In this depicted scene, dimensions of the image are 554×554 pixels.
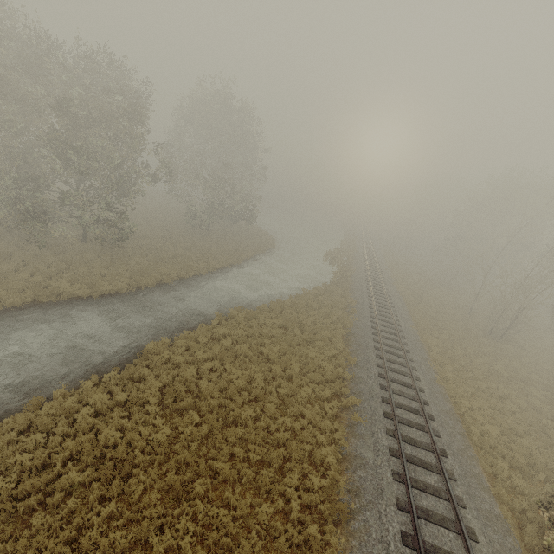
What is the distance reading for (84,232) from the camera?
80.2 ft

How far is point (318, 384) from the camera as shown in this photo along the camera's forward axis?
14.8 meters

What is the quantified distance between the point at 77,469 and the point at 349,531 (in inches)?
333

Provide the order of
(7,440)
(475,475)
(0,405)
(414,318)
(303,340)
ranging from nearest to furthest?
1. (7,440)
2. (0,405)
3. (475,475)
4. (303,340)
5. (414,318)

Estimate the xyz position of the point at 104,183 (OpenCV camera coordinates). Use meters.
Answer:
(-13.02, -7.08, 20.89)

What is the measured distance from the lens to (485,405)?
1574 cm

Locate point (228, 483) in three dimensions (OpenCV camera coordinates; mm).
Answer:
(-1610, 6917, 9281)

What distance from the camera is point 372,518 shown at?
876cm

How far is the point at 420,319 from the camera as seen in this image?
25766 mm

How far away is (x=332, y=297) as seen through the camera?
26.6 metres

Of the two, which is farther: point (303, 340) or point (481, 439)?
point (303, 340)

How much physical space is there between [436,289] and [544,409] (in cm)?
2190

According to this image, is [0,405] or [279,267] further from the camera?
[279,267]

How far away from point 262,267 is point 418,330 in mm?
16387

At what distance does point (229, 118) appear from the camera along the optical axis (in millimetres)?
31984

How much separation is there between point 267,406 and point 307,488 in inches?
133

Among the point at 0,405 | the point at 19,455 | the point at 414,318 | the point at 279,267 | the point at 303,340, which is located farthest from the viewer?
the point at 279,267

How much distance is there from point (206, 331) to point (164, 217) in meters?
27.9

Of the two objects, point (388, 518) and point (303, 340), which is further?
point (303, 340)

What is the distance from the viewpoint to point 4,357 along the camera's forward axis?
12.2m

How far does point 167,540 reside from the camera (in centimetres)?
754

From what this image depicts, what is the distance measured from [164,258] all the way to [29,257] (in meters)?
9.22
